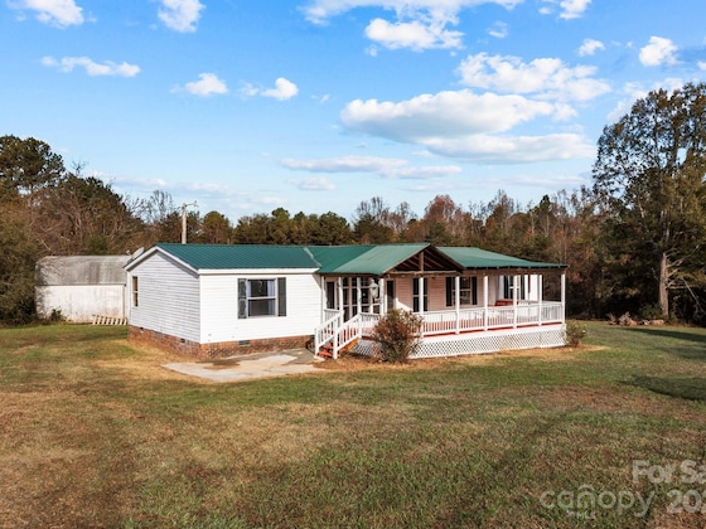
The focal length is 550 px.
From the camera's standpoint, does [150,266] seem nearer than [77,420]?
No

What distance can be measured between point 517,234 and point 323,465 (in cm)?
4171

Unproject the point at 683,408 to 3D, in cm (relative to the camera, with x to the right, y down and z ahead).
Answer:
(599, 261, 991)

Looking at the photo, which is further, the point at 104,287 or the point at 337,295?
the point at 104,287

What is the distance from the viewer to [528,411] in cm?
968

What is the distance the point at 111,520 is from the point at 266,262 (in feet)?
42.6

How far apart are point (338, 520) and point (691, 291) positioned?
31.8 meters

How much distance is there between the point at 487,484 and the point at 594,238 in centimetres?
3374

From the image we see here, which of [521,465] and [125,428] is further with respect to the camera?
[125,428]

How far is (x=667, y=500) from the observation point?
18.9 ft

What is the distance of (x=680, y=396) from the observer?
436 inches

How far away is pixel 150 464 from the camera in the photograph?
711cm

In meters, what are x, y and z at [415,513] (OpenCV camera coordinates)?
(0.63, 2.51, 5.55)

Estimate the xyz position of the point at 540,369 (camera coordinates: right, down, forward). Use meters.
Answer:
(5.02, 2.82, 14.72)

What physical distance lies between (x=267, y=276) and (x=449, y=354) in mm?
6317

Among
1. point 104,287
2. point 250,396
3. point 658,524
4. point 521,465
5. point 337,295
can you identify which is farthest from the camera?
point 104,287

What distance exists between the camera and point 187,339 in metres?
17.5

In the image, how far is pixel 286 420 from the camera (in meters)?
9.25

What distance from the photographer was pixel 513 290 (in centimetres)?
2177

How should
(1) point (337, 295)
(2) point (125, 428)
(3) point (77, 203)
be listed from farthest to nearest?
(3) point (77, 203)
(1) point (337, 295)
(2) point (125, 428)

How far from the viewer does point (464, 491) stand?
604cm

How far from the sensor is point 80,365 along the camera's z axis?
1549cm

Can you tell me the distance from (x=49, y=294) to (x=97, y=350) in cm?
1302
